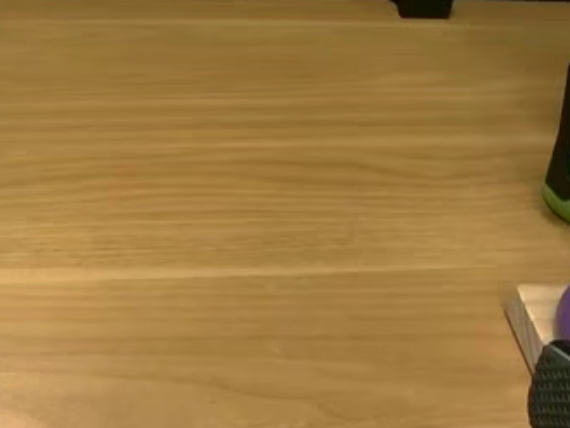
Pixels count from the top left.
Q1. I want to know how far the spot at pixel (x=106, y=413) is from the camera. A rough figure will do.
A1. Roughly 26 cm.

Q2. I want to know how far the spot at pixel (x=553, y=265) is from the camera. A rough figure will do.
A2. Roughly 36 cm.

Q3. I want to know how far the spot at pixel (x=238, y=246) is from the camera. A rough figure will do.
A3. Roughly 34 cm.

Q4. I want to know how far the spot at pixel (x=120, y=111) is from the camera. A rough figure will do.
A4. Roughly 42 cm.

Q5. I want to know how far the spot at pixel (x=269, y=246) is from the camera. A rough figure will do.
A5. Roughly 34 cm.

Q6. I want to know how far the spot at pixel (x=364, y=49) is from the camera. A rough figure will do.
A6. Roughly 53 cm.

